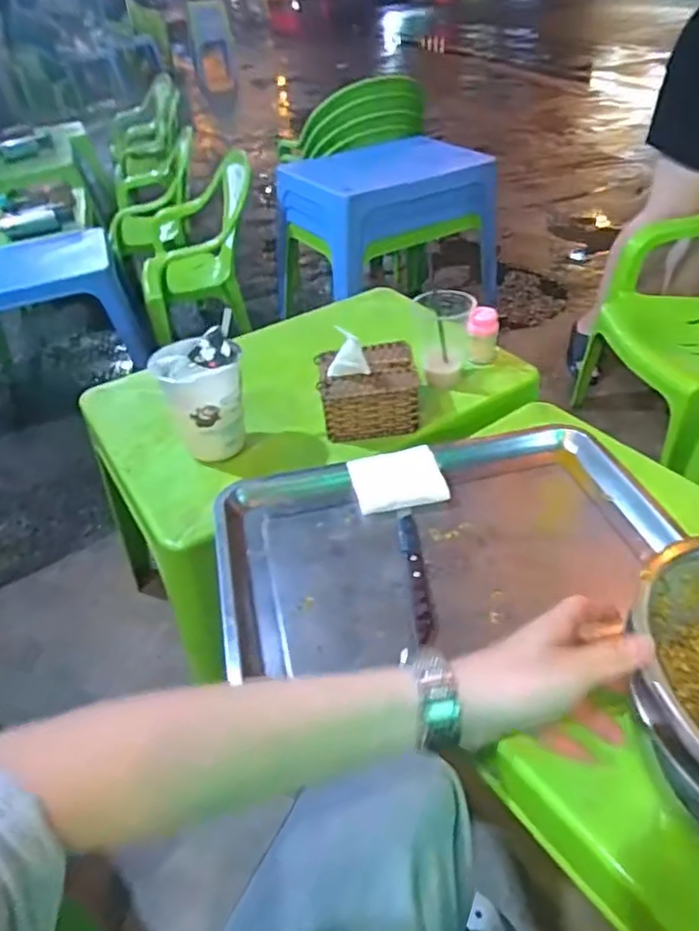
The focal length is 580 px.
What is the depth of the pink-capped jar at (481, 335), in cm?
89.8
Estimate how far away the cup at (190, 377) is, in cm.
75.0
